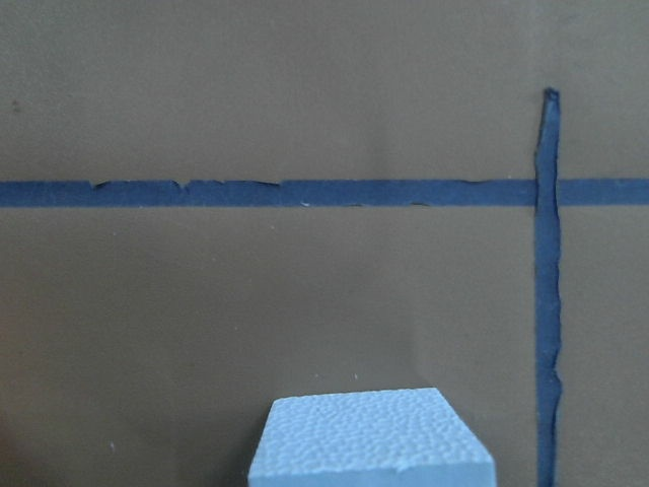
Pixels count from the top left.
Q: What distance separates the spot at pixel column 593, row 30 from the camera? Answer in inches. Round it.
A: About 7 inches.
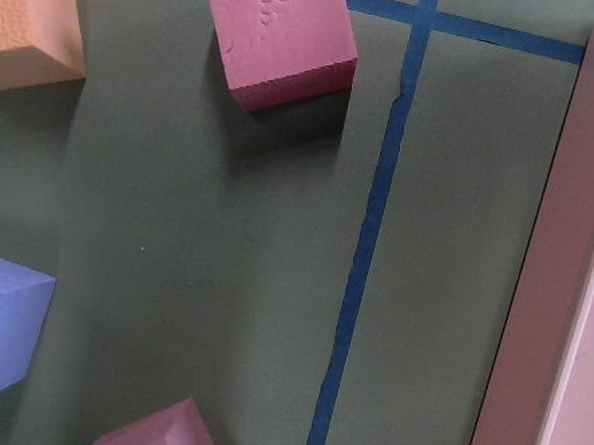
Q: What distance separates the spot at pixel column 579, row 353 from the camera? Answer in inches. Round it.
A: About 13 inches.
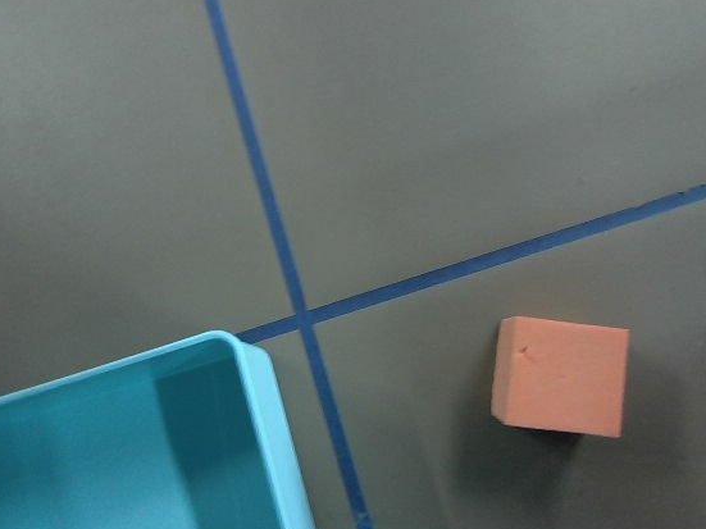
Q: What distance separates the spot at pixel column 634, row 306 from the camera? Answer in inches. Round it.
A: About 15 inches.
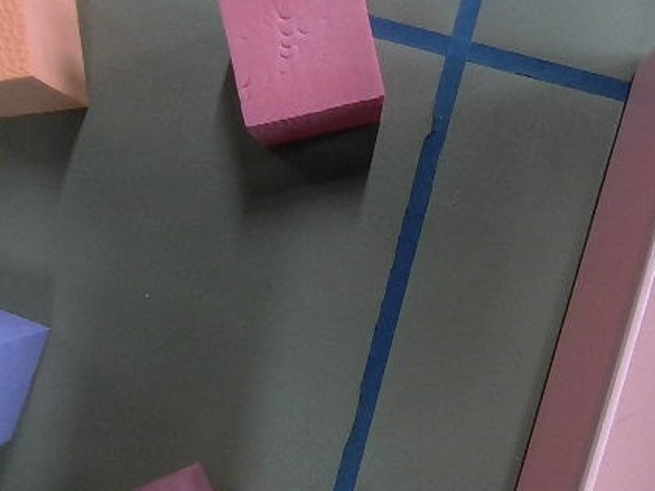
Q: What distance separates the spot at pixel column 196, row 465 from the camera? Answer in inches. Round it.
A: About 14 inches.
